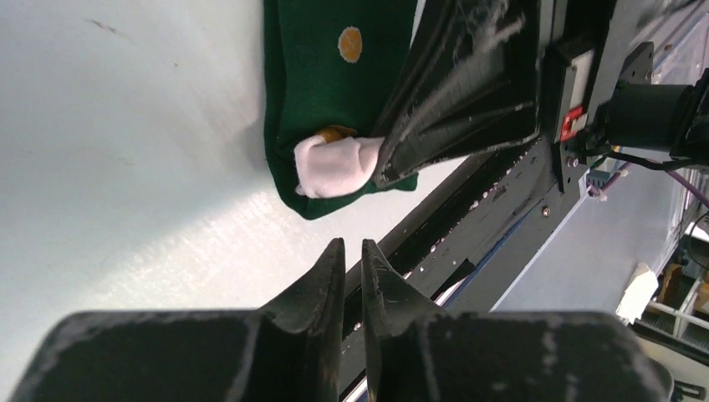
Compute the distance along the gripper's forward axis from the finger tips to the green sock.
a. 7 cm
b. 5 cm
a
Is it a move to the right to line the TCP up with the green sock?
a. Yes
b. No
b
